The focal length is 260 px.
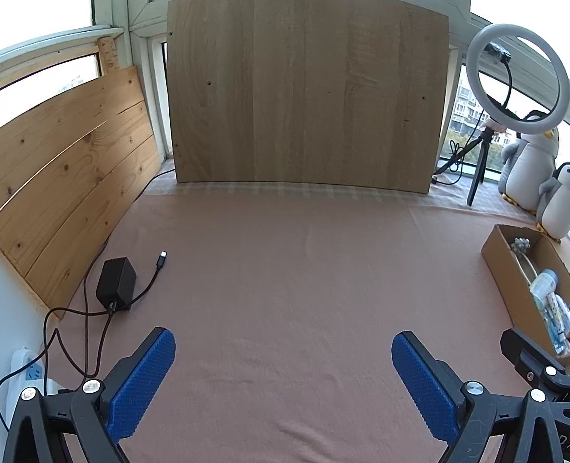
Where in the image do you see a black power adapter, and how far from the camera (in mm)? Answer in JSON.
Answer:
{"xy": [116, 278], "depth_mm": 287}

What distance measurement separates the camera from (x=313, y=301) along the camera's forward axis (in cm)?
32.0

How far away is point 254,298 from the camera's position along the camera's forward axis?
322mm

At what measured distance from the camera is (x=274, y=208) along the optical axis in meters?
0.463

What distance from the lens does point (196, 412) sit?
0.689ft

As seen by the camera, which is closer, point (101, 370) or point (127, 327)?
point (101, 370)

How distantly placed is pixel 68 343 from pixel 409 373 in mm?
395

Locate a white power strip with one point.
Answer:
[34, 372]

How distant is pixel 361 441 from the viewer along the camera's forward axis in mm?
188

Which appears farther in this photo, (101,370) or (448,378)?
(101,370)

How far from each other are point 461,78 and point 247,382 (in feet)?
2.484

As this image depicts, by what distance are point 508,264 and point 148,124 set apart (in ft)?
2.522

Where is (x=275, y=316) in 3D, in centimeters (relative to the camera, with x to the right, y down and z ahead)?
(-1.1, 10.1, 30.3)

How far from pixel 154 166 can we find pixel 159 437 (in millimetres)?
562

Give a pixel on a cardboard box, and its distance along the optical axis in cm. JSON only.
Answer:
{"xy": [510, 278], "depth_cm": 29.4}

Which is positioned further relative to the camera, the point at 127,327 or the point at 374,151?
the point at 374,151

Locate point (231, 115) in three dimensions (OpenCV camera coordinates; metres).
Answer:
(-0.102, -0.225, 0.466)

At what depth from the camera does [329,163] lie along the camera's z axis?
1.667 feet

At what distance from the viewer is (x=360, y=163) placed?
1.650 ft

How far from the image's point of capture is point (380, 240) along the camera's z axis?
0.406 metres
